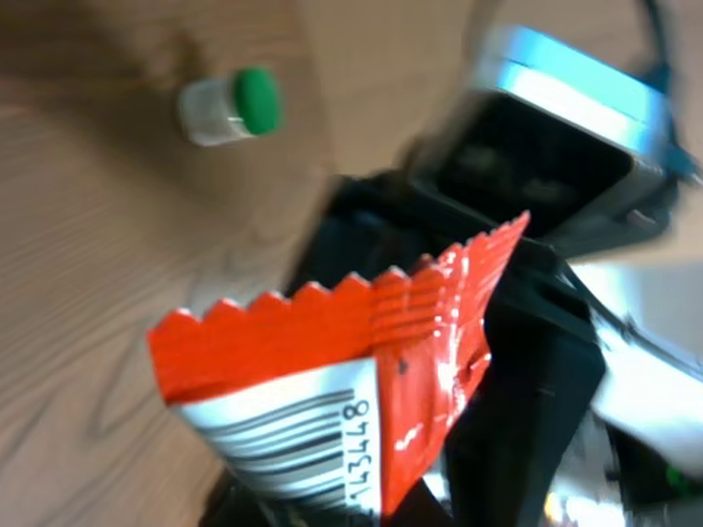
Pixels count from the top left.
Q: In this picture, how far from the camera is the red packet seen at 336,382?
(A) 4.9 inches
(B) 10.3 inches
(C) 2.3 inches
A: (C) 2.3 inches
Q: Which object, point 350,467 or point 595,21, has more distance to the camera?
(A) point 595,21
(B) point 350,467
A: (A) point 595,21
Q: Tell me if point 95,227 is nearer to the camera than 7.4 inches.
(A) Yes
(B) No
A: (B) No
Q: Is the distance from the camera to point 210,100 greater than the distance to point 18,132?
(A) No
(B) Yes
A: (B) Yes
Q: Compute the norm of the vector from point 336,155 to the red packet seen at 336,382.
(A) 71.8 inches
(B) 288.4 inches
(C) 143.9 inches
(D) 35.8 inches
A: (D) 35.8 inches
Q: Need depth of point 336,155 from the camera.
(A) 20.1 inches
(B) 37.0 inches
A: (B) 37.0 inches
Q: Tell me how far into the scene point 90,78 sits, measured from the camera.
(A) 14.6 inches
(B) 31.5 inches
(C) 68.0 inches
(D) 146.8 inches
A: (A) 14.6 inches
